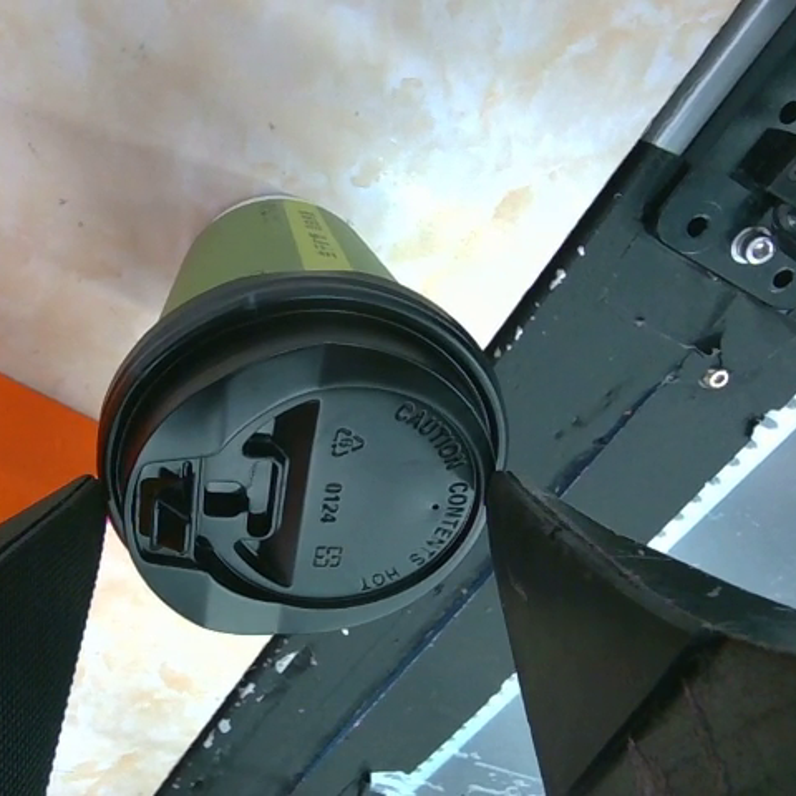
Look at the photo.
Laterally, the black lid seen at <300, 443> lies away from the gripper tips by 1 mm to the right.
Looking through the camera, the black lid seen at <300, 443> is about 133 mm away.
